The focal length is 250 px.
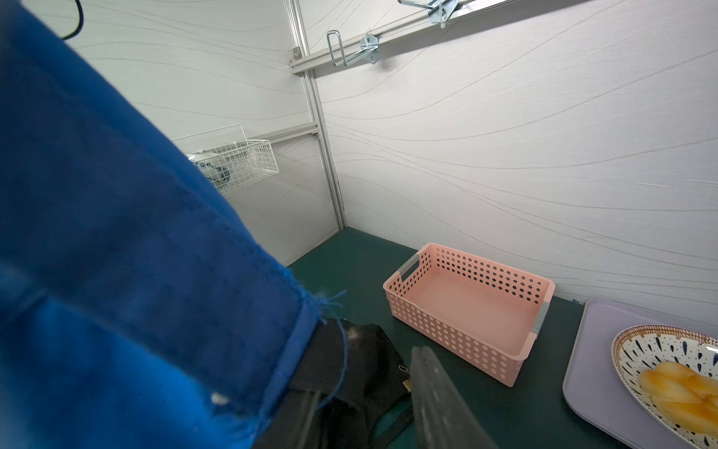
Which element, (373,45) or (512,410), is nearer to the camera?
(512,410)

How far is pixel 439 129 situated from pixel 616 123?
1.072ft

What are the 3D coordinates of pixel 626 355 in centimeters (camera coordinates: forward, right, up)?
(42.4, 43.5, -21.6)

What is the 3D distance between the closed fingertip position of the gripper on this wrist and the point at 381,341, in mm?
432

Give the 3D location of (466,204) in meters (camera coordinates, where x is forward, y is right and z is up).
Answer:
(0.671, 0.262, 0.034)

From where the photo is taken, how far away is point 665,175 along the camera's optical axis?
410 mm

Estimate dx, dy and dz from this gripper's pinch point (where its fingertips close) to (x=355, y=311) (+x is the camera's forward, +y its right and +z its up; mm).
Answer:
(546, -32, -169)

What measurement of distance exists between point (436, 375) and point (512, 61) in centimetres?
59.2

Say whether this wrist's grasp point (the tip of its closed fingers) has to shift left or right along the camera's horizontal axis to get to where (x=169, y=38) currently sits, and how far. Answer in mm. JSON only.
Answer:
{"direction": "left", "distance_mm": 458}

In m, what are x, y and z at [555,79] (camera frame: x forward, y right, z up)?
(0.461, 0.342, 0.236)

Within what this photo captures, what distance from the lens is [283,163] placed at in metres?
0.829

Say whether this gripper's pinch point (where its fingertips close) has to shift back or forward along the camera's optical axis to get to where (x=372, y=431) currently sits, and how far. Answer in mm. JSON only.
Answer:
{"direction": "forward", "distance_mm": 311}

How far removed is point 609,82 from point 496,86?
0.587 feet

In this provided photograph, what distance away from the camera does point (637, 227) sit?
1.503 feet

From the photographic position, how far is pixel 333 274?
30.85 inches

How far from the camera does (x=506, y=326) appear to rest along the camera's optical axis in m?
0.528

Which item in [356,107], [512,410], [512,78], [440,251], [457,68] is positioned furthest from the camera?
[356,107]

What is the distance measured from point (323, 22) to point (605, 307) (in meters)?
0.945

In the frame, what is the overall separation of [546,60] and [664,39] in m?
0.145

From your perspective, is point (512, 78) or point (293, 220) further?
point (293, 220)

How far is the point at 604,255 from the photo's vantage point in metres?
0.508

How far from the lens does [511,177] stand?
573 mm

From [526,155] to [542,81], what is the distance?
13.2 centimetres

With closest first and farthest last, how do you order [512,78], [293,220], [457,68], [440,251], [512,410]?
[512,410], [512,78], [457,68], [440,251], [293,220]

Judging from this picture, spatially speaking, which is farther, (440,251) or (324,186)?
(324,186)

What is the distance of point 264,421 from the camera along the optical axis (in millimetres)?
76

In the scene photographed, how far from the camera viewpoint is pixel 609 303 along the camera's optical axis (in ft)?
1.738
